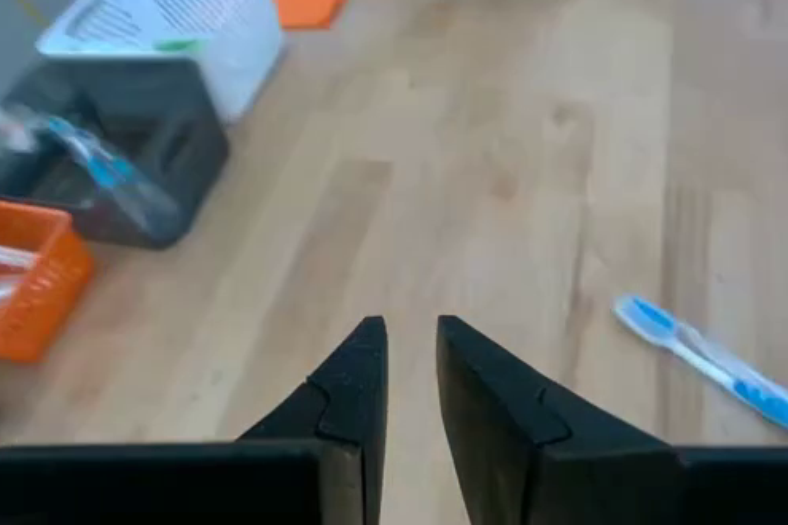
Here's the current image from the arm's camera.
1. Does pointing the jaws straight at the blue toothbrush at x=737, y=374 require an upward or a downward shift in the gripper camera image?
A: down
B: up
A: down
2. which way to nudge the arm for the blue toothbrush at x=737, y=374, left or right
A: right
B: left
A: right
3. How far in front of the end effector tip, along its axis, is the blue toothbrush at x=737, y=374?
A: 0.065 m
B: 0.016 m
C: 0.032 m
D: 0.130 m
D: 0.130 m
